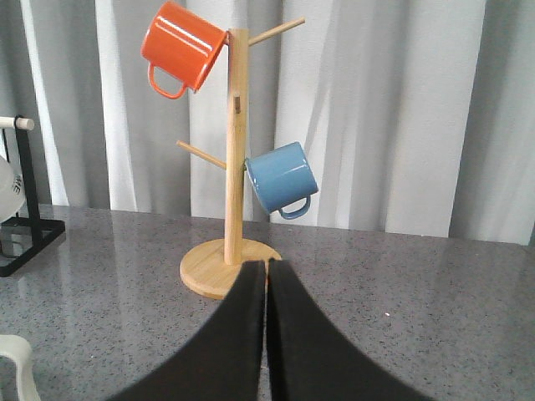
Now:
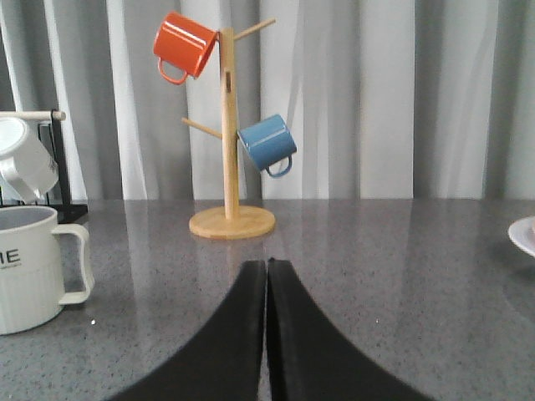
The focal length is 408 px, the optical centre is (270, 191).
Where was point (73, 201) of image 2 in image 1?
[52, 208]
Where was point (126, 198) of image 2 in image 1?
[113, 208]
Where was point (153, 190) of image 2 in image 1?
[144, 202]
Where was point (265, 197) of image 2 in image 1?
[274, 221]
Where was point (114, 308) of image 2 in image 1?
out of view
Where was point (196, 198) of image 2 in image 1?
[194, 215]
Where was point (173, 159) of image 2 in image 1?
[169, 164]
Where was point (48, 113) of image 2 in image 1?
[12, 120]
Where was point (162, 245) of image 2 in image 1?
[143, 300]
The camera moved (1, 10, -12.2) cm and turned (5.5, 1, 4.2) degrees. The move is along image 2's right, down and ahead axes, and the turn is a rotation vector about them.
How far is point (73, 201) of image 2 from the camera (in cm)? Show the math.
Same point in image 1: (52, 208)
Lens distortion: small
Corrected for the turn = (52, 208) rotated by (-5.5, -1, -4.2) degrees = (44, 264)
Shift in y = 264 - 201 = 63 px
Pixels from centre = 264 - 191 = 73 px
Depth = (focal length * move down - pixels from centre * move ahead) / shift = (408 * 10 - 73 * (-12.2)) / 63 = (4080 - (-890.6)) / 63 = 4970.6 / 63 = 78.9 cm
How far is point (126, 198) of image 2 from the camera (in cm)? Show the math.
Same point in image 1: (113, 208)
Lens distortion: small
Corrected for the turn = (113, 208) rotated by (-5.5, -1, -4.2) degrees = (106, 260)
Shift in y = 260 - 198 = 62 px
Pixels from centre = 260 - 191 = 69 px
Depth = (focal length * move down - pixels from centre * move ahead) / shift = (408 * 10 - 69 * (-12.2)) / 62 = (4080 - (-841.8)) / 62 = 4921.8 / 62 = 79.4 cm
